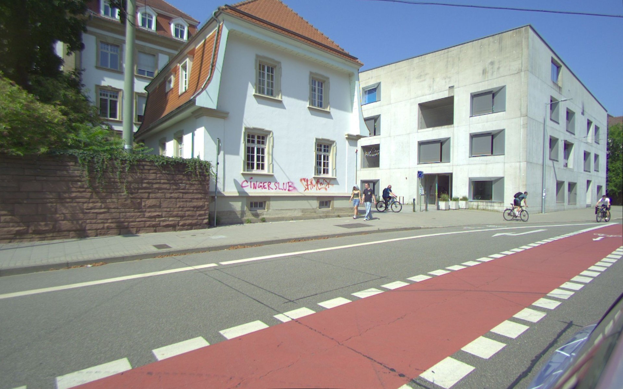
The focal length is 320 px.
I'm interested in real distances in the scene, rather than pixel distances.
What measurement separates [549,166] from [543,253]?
2353cm

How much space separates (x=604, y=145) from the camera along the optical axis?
131 ft

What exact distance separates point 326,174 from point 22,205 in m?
11.8

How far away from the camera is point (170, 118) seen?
14355mm

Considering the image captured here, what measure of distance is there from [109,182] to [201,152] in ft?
11.8

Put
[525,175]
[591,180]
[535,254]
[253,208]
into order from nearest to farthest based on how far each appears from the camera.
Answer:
[535,254]
[253,208]
[525,175]
[591,180]

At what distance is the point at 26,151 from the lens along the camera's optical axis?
8426mm

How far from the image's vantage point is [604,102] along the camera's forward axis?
39.7 metres

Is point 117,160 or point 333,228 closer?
point 117,160

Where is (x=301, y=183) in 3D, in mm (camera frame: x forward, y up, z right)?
(15379, 344, -287)

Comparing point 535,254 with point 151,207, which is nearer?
point 535,254

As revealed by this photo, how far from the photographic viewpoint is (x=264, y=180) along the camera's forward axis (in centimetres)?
1404

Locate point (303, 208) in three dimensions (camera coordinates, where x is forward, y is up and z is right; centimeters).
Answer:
(1530, -83, -20)

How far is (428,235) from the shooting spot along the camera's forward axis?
11.4 meters

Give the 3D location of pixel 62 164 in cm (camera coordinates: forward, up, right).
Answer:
(892, 70, -677)

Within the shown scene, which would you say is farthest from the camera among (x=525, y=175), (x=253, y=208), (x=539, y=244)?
(x=525, y=175)

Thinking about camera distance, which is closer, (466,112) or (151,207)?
(151,207)

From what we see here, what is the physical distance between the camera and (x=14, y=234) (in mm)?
8329

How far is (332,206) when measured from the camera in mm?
16504

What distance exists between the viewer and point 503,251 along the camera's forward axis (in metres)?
8.33

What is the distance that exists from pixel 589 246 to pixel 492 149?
1893 cm

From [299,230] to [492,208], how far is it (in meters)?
20.5

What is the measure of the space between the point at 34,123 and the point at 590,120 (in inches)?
1852
